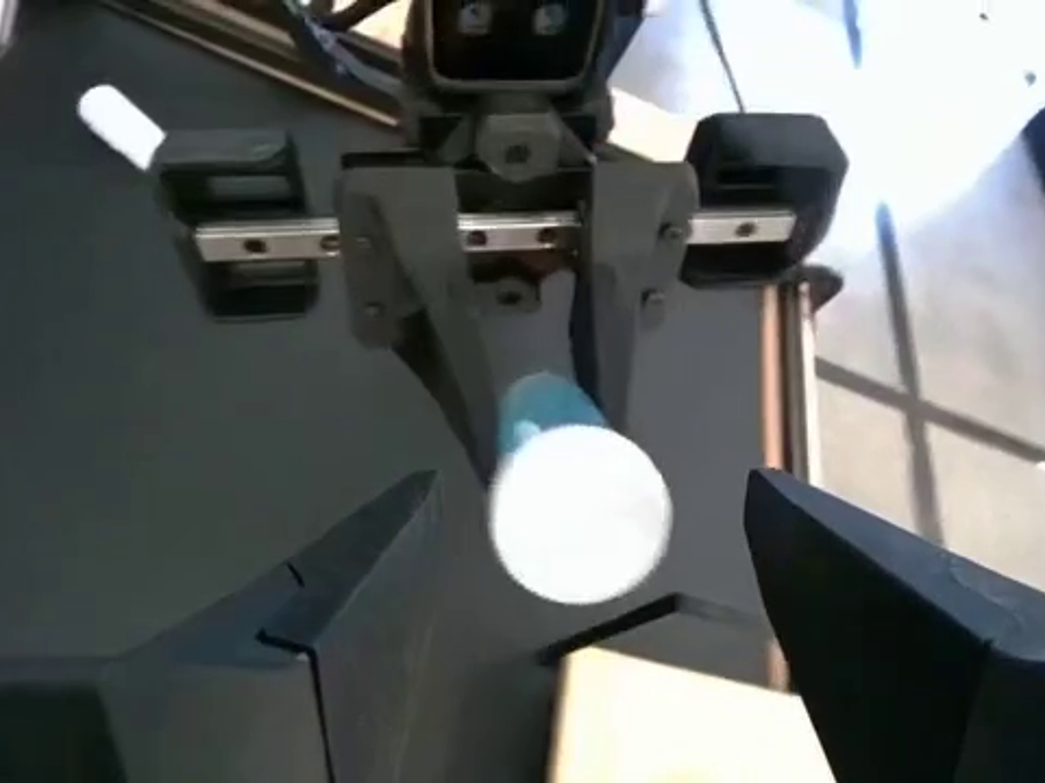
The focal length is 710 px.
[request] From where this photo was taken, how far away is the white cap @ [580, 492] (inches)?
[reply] ~4 in
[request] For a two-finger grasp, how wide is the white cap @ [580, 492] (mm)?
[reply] ~26 mm
